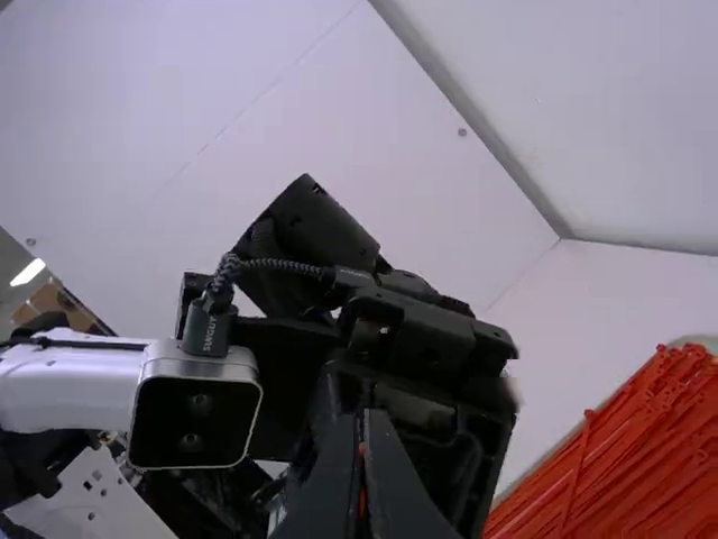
> Tell me if the spot at (236,162) is beyond 40 centimetres from the camera. Answer yes or no.
Yes
> Compute the depth of the spot at (164,130) in camera coordinates. (in centimetres) Just the number.
79
> between the spot at (651,463) and the spot at (638,130) which is further from camera
spot at (638,130)
> What depth does the camera see the spot at (101,363) at in centimetres? Just the number.
29
> Which one is less deep in the scene, the spot at (637,481) or the spot at (672,174)?
spot at (637,481)
> What's the length of the vector from the spot at (672,174) to the spot at (164,130) in centimetres? Just the number.
80
> I need the actual distance from the spot at (637,481) to the spot at (638,130), not the on-screen one. (in centimetres) Just the number.
42
